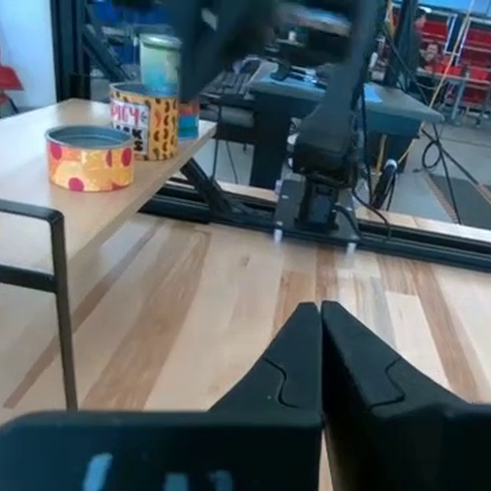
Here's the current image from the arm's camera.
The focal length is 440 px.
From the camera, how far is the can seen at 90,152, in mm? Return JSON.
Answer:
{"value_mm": 311}
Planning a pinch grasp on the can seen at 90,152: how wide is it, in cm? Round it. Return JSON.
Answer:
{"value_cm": 6}
